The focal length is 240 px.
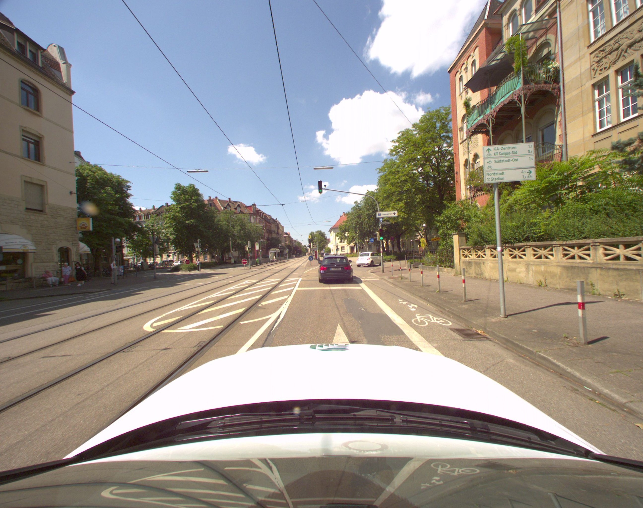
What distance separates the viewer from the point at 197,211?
3669 centimetres

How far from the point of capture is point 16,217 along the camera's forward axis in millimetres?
15493

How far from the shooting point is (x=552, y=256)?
281 inches

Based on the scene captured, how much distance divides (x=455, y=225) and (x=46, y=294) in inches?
879

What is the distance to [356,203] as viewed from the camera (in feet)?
125

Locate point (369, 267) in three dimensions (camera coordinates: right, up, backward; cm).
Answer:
(411, -141, -2282)

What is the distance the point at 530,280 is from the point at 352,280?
22.6 ft

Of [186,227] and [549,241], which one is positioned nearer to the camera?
[549,241]

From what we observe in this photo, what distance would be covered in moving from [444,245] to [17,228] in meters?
26.7

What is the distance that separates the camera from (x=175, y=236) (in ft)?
116

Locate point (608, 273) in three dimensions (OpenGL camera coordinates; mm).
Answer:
(6762, -494, -5759)

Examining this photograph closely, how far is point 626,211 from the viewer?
230 inches

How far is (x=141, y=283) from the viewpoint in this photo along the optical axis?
1872 cm

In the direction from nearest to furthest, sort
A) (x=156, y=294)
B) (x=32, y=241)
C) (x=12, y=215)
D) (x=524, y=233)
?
(x=524, y=233), (x=156, y=294), (x=12, y=215), (x=32, y=241)

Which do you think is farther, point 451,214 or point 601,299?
point 451,214

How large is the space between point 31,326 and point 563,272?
1439 cm

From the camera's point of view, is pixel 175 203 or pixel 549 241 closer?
pixel 549 241

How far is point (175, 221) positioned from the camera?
35478 mm

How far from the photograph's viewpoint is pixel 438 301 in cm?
673

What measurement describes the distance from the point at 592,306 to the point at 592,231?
2543 mm

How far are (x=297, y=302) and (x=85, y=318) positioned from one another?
579 centimetres

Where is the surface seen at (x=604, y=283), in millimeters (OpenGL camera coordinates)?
(6775, -734, -5848)

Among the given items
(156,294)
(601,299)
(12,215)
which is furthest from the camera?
(12,215)
